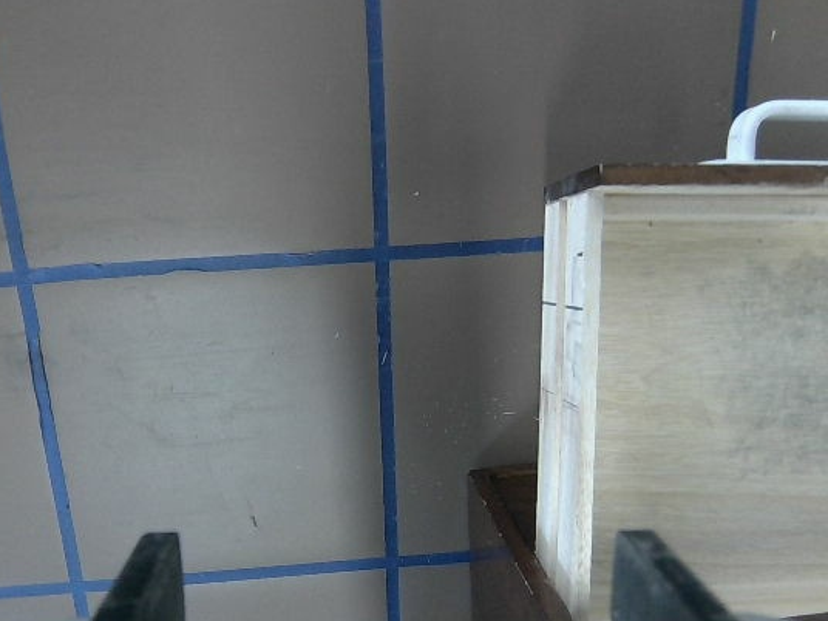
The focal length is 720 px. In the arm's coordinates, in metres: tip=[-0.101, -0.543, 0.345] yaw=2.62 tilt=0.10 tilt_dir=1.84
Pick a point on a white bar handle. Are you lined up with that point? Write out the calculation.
White bar handle: pixel (799, 110)
Spot straight below the gripper: (336, 282)
Error right in the picture ≈ 0.219 m
Error up in the picture ≈ 0.098 m
Picture right, in the arm's axes = (cos(yaw), sin(yaw)) = (cos(2.62), sin(2.62)) = (-0.867, 0.498)
Picture up, in the arm's axes = (-sin(yaw), cos(yaw)) = (-0.498, -0.867)
Move = error right × picture right + error up × picture up = 0.219 × (-0.867, 0.498) + 0.098 × (-0.498, -0.867) = (-0.239, 0.024) m
Target = tip + move = (-0.101, -0.543) + (-0.239, 0.024) = (-0.340, -0.519) m
Length of the move = √((-0.239)² + 0.024²) = 0.240 m
Lined up (within 0.02 m)? 0.240 ≥ 0.02, so no
